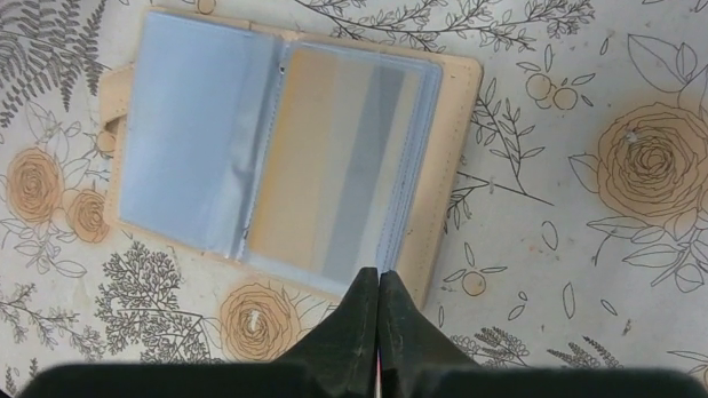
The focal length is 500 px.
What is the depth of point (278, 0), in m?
0.215
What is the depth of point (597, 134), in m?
0.176
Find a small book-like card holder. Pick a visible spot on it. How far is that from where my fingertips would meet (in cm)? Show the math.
Where the fingertips would meet: at (379, 281), depth ≈ 14.9 cm
Small book-like card holder: at (291, 132), depth ≈ 20.4 cm
Ahead = object depth - fingertip depth = 20.4 - 14.9 = 5.5 cm
Right of the fingertips ≈ -3.7 cm
Down from the fingertips ≈ -5.5 cm
Total distance = √(ahead² + right² + down²) = √(5.5² + (-3.7)² + (-5.5)²) = 8.6 cm
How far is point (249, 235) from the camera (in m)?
0.213
